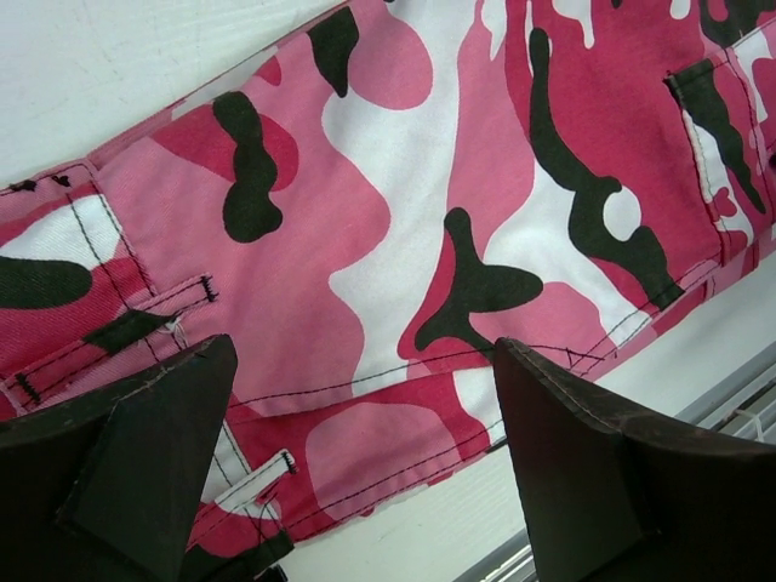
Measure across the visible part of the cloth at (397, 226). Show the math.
Real span ≈ 17.4 cm
Endpoints: (292, 34), (499, 413)
Apparent span = √((499 - 292)² + (413 - 34)²) = 432 px
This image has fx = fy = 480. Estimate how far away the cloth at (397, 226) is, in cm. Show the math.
Depth = focal length × real span / apparent span = 480 × 17.4 / 432 = 19.3 cm
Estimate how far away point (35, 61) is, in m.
0.161
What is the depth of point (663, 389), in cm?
30.5
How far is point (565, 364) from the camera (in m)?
0.232
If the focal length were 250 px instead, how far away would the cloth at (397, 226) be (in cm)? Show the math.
Depth = focal length × real span / apparent span = 250 × 17.4 / 432 = 10.1 cm
